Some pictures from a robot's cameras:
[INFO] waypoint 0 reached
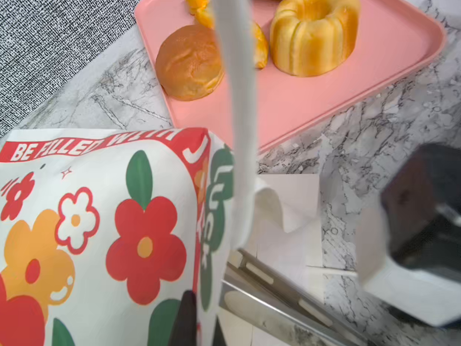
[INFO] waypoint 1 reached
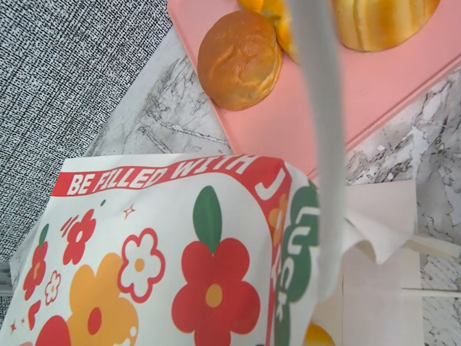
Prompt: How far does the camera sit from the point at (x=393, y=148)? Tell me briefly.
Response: That's 20.6 cm.

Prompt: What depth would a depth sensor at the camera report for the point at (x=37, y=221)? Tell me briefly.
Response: Its depth is about 51.9 cm.

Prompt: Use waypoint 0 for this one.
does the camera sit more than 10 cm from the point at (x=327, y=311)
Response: Yes.

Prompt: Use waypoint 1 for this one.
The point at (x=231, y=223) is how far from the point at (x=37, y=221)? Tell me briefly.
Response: Around 50.5 cm.

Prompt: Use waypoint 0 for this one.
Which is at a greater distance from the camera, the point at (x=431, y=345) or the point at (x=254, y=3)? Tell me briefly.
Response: The point at (x=254, y=3) is farther.

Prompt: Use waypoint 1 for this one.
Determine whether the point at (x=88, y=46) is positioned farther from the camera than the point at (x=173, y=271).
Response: Yes.

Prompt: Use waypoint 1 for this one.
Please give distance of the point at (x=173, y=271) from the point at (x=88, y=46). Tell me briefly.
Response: Close to 42.9 cm.

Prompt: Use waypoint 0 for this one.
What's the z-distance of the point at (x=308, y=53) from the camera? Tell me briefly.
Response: Close to 26.6 cm.

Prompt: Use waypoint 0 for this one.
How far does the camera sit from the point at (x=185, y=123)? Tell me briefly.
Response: I'd say 29.9 cm.

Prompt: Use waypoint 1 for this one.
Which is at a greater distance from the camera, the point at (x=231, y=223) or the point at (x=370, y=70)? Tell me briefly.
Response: It's the point at (x=370, y=70).

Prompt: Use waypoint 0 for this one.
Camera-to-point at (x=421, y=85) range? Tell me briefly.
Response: Depth: 25.3 cm.

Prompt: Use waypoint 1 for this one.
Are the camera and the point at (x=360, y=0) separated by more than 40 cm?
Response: No.

